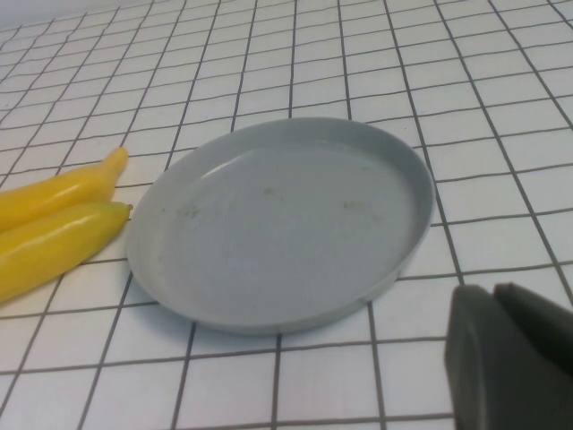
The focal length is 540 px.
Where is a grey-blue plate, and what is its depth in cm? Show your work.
Location: (285, 223)
Endpoints: (129, 265), (433, 189)
Span in the image = √((433 - 129)² + (265 - 189)²) = 313 px
Real span ≈ 19.1 cm
Depth = focal length × real span / span in the image = 540 × 19.1 / 313 = 33.0 cm
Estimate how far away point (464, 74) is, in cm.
45.3
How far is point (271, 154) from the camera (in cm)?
41.5
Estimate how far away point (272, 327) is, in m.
0.283
